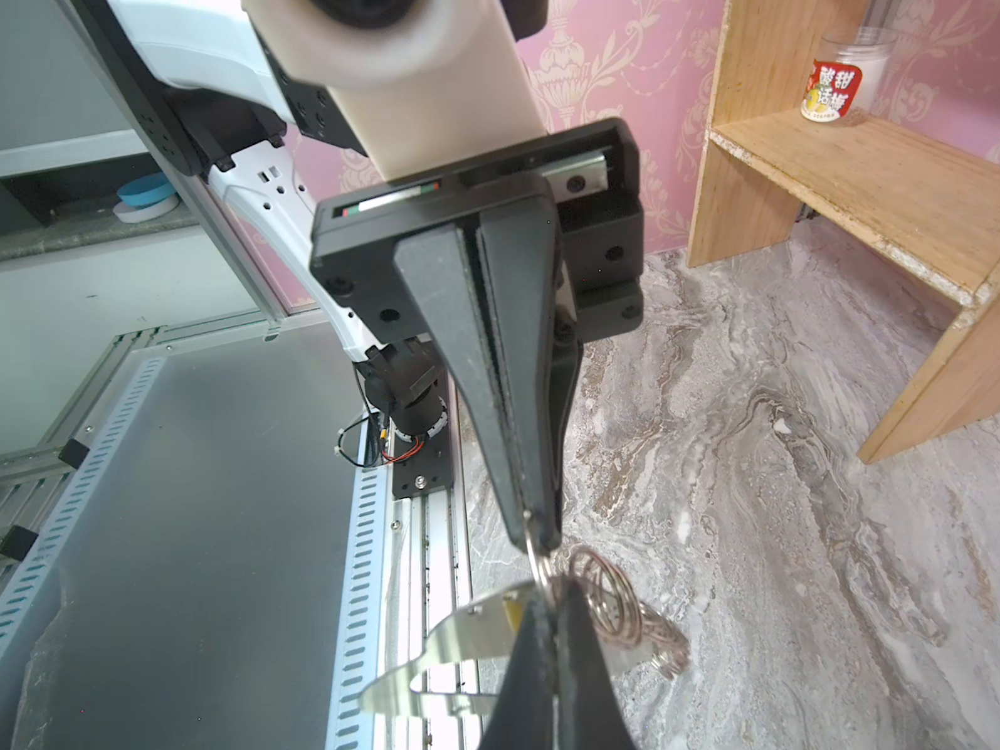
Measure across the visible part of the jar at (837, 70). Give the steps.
Real size ≈ 8.3 cm
Endpoints: (814, 63), (879, 84)
Size in the image = √((879 − 814)² + (84 − 63)²) = 68 px
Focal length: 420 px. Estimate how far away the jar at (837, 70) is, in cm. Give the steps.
Distance from the camera = focal length × real size ÷ size in the image = 420 × 8.3 ÷ 68 = 51.3 cm
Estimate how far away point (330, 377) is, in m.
0.634
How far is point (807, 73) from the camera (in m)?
0.561
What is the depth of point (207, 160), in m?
0.335
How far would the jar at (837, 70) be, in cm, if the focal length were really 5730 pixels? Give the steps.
Distance from the camera = focal length × real size ÷ size in the image = 5730 × 8.3 ÷ 68 = 699.4 cm
